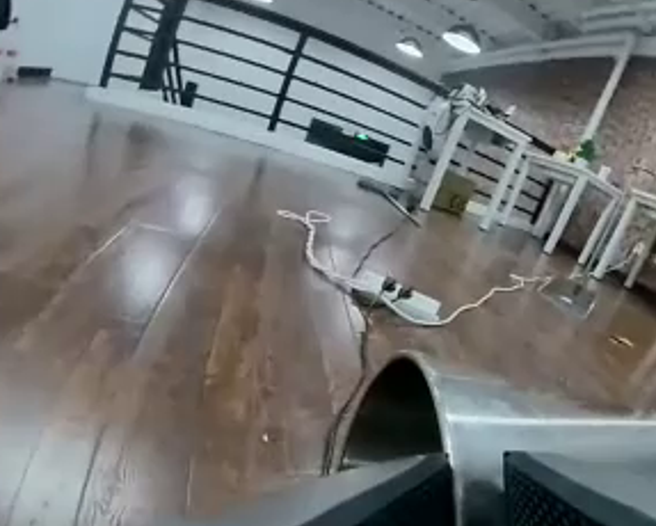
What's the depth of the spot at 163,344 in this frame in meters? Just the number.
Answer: 0.51
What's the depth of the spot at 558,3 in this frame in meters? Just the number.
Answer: 3.21
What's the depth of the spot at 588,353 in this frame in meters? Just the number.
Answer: 0.78
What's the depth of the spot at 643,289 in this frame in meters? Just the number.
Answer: 2.01
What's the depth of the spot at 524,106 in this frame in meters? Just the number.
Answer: 4.15
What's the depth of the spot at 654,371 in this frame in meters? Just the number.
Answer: 0.75
